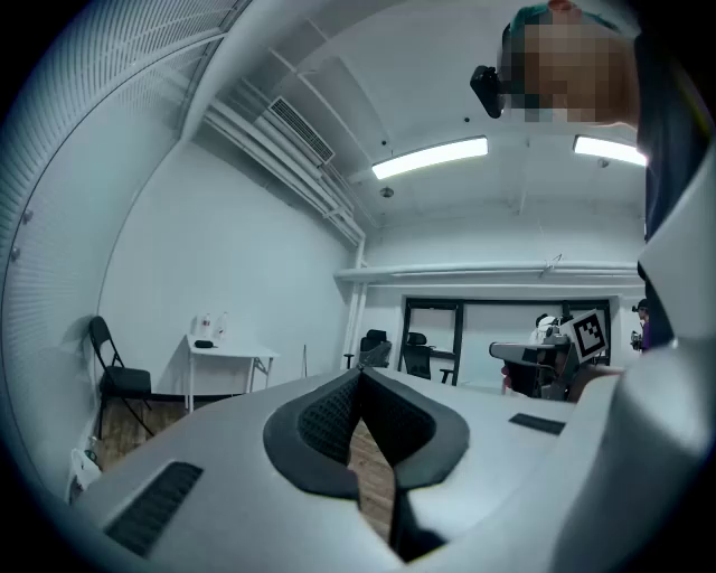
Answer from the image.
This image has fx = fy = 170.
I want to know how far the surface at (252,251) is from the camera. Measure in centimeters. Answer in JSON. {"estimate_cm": 186}
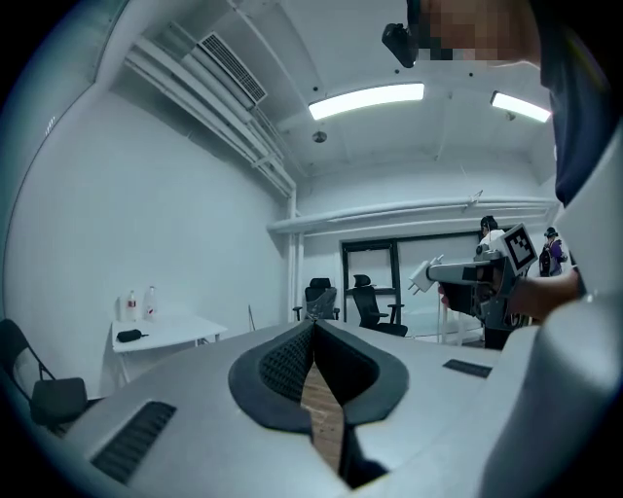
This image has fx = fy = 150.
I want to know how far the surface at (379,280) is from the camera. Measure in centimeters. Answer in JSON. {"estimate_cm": 254}
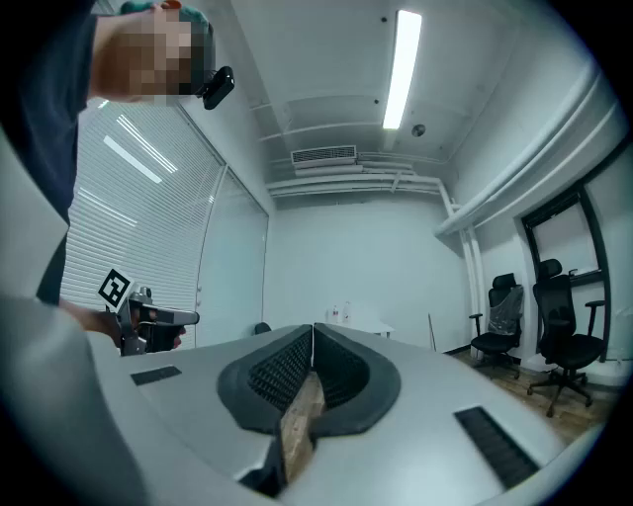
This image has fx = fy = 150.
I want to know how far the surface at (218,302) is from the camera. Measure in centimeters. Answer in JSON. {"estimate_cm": 118}
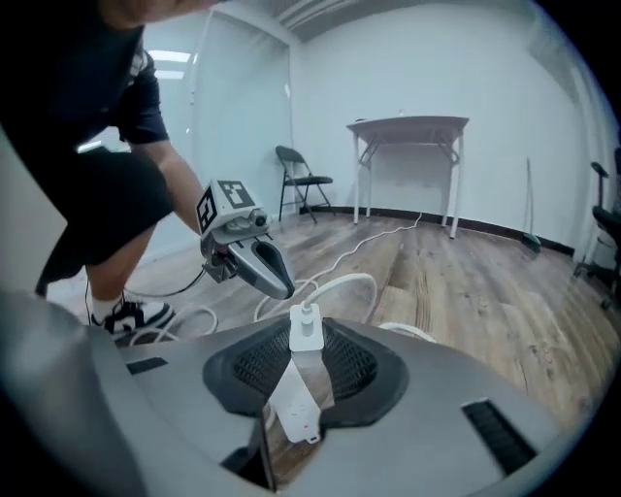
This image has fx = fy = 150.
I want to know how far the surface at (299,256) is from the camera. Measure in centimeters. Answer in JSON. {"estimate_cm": 70}
